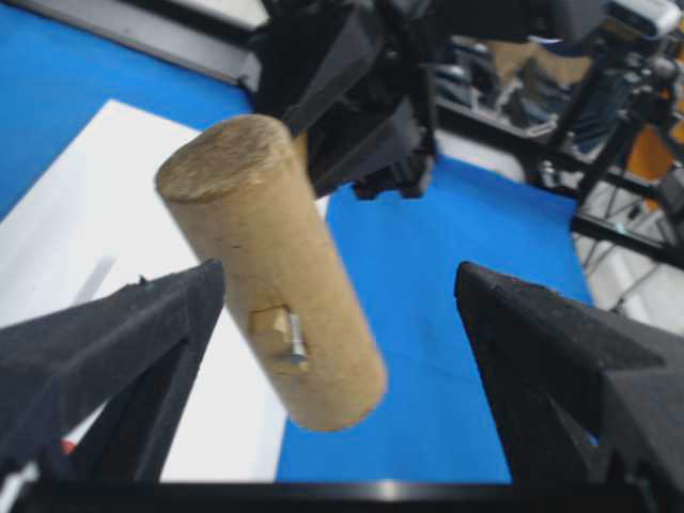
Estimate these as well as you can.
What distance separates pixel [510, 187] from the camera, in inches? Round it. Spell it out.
thirty-one inches

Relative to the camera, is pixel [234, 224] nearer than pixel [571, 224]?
yep

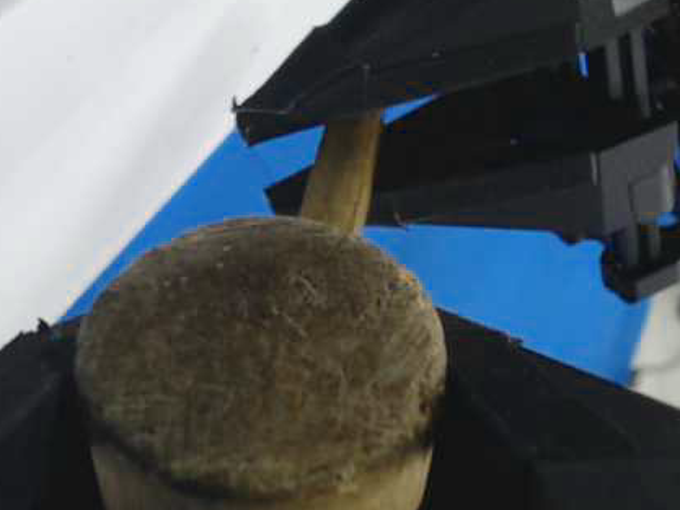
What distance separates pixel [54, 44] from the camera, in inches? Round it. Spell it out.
thirteen inches

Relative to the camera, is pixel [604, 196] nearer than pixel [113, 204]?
yep

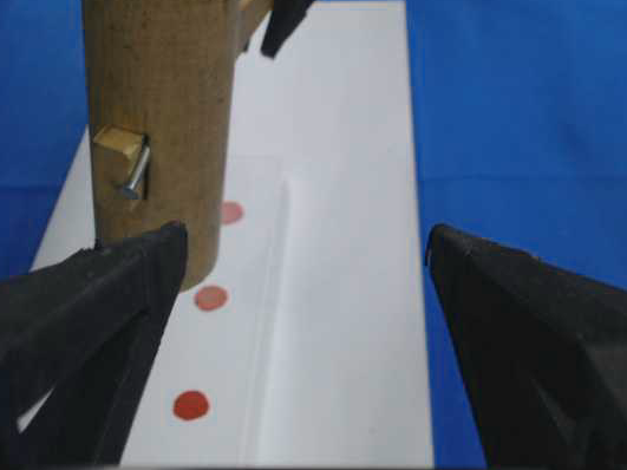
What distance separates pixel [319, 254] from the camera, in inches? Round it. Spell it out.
seventeen inches

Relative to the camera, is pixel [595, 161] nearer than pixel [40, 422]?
nope

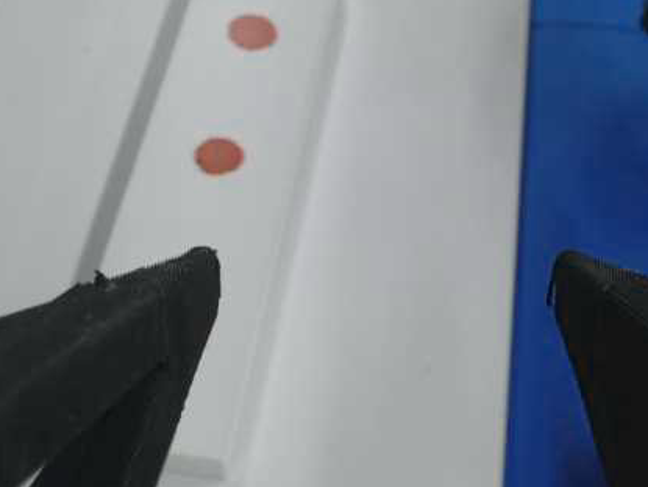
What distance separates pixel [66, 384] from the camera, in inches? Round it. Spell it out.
four inches

